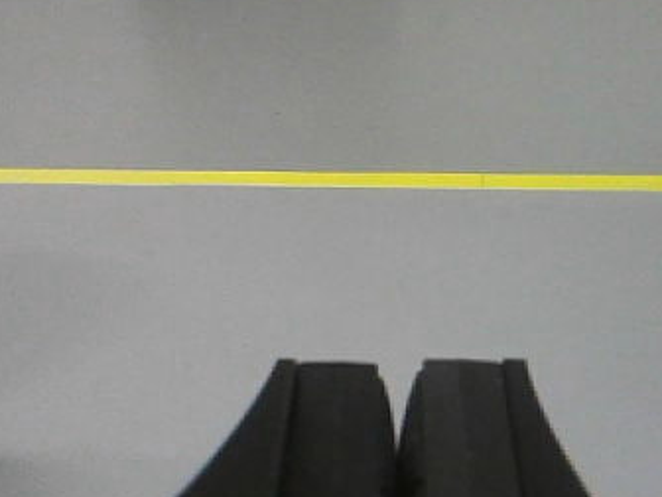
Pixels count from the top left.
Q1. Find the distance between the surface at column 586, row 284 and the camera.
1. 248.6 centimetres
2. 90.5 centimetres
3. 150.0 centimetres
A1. 3

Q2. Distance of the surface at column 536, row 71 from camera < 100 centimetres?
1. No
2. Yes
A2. 1

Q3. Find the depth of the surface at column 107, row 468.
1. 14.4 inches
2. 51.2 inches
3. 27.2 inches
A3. 2

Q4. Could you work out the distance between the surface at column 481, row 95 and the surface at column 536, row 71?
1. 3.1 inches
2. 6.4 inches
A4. 2

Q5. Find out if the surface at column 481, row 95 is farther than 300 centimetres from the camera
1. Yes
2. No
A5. 2

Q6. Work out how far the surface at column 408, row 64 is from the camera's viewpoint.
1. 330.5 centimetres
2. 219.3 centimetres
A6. 2

